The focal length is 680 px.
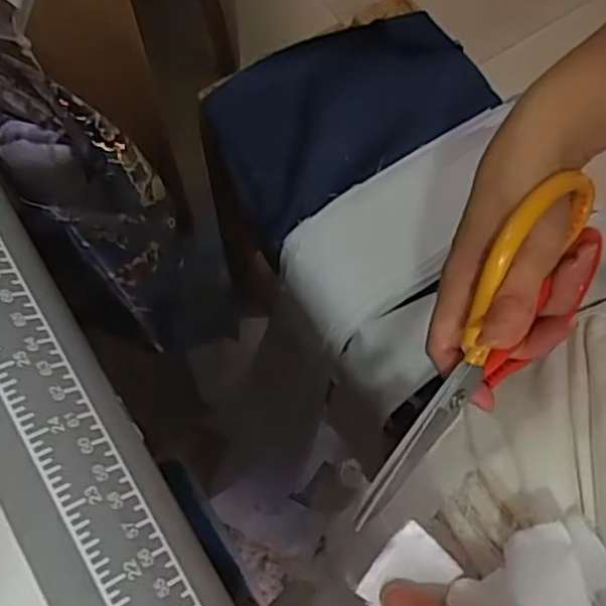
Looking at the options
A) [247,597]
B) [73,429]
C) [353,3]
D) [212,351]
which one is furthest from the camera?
[353,3]

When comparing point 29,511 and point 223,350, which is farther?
point 223,350

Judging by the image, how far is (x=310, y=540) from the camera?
892mm

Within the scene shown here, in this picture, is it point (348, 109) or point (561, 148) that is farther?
point (348, 109)

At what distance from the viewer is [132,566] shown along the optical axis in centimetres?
20.8

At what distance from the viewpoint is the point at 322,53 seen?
59.6 cm

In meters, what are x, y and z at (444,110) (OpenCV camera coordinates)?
(0.122, -0.166, 0.585)

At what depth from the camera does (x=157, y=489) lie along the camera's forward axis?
0.23 metres

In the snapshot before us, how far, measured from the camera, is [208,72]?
1.15 meters

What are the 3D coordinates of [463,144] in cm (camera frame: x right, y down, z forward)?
(13.3, -13.1, 56.1)

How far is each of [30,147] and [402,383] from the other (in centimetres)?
31.1

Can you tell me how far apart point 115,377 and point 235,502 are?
22.2 centimetres

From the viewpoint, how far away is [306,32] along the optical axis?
4.582ft

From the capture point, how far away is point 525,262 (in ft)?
0.99

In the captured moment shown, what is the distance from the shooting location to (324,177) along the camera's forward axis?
575mm

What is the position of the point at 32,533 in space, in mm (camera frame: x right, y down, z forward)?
(-79, 68, 204)

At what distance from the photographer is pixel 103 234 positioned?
1.338 feet

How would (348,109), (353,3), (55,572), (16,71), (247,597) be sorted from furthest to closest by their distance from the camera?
(353,3) > (247,597) > (348,109) > (16,71) > (55,572)

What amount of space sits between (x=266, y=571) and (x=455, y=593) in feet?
2.05

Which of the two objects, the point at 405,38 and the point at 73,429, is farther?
the point at 405,38

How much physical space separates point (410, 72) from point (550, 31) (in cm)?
71.7

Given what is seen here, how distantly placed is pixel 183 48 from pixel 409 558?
982 millimetres

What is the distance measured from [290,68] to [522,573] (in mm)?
446
